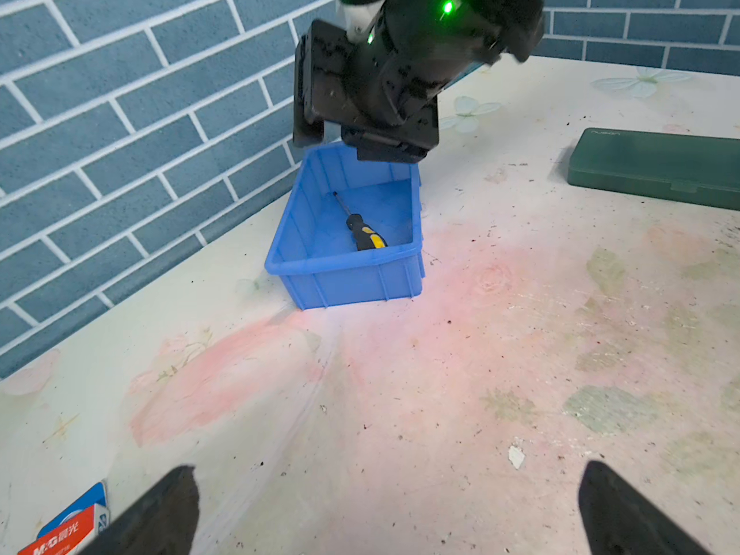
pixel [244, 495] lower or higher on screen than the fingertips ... Lower
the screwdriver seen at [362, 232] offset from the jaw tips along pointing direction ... 286 millimetres
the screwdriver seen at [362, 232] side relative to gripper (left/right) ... Left
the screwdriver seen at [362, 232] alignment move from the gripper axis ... Left by 28 millimetres, down by 83 millimetres
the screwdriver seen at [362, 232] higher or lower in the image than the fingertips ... Higher
